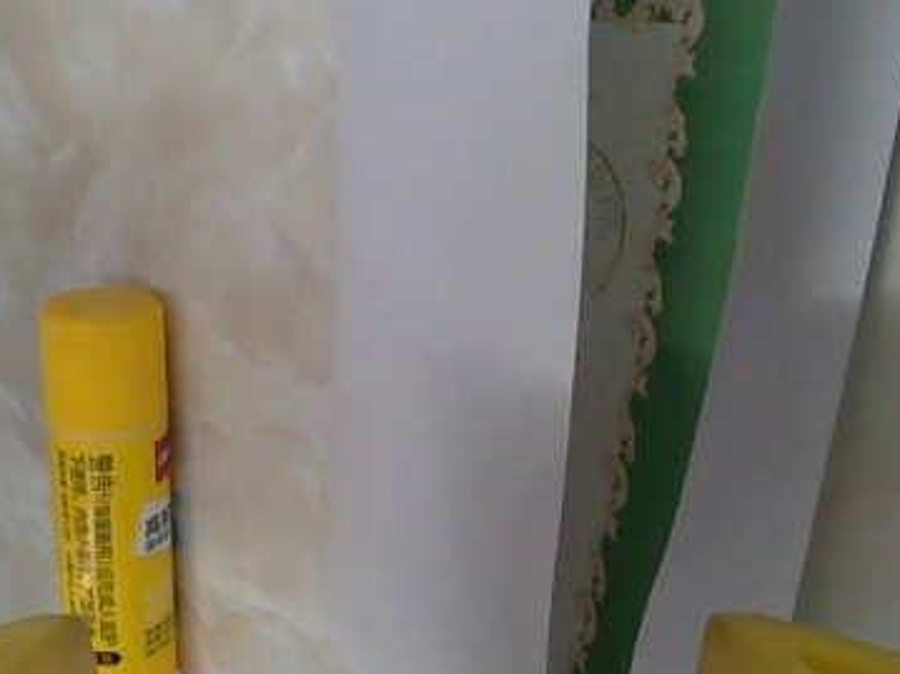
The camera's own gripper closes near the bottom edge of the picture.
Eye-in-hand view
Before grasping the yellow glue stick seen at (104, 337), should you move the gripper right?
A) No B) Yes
A)
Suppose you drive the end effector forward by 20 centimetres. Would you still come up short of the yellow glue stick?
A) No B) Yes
A)
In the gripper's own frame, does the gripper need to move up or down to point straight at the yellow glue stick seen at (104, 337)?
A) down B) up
A)
